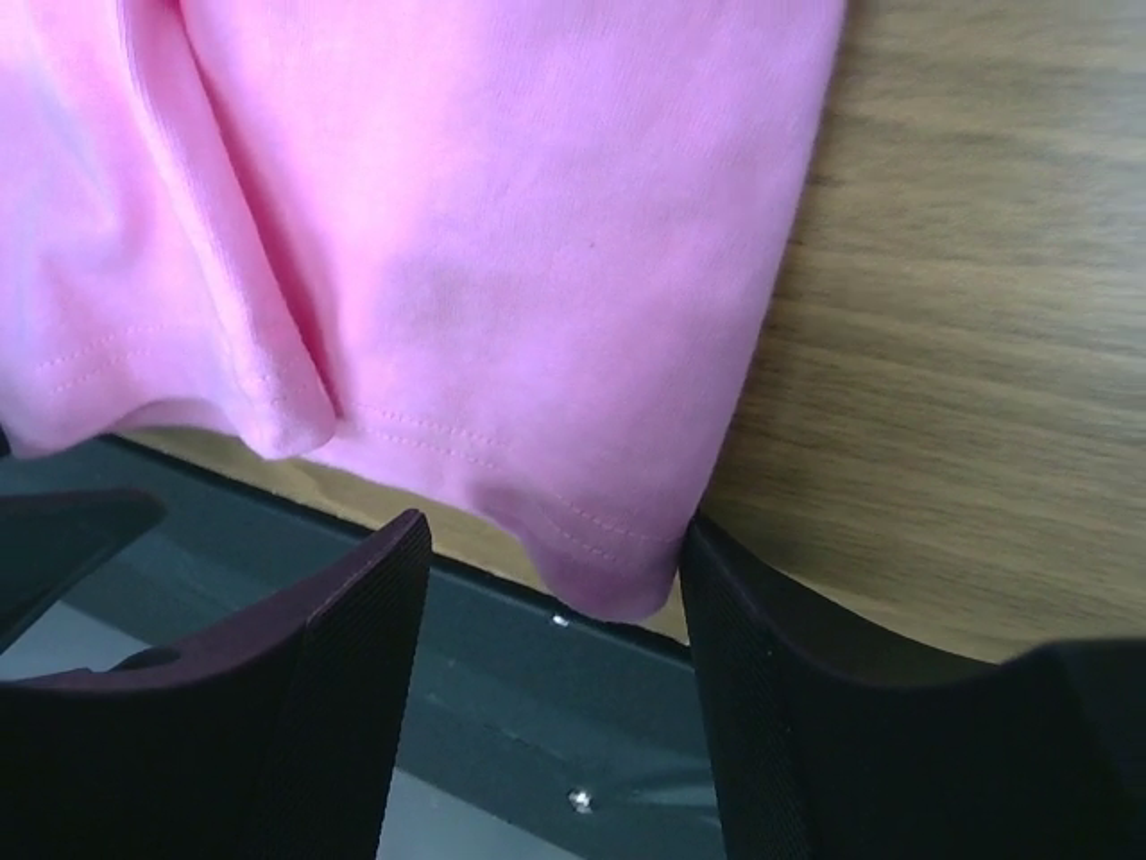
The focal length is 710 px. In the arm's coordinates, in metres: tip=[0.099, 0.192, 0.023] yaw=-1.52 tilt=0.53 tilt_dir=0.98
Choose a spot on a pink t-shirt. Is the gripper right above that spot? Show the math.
Pink t-shirt: at (448, 249)
Spot straight below the gripper: (549, 526)
Gap right in the image: about -0.019 m
Gap up in the image: about 0.057 m
Image right, in the arm's axes = (cos(yaw), sin(yaw)) = (cos(-1.52), sin(-1.52)) = (0.051, -0.999)
Image up, in the arm's axes = (-sin(yaw), cos(yaw)) = (0.999, 0.051)
Move = gap right * image right + gap up * image up = -0.019 * (0.051, -0.999) + 0.057 * (0.999, 0.051) = (0.056, 0.022) m
New position = tip + move = (0.099, 0.192) + (0.056, 0.022) = (0.155, 0.214) m
Length of the move = sqrt(0.056^2 + 0.022^2) = 0.060 m
Lined up (within 0.02 m)? 0.060 >= 0.02, so no
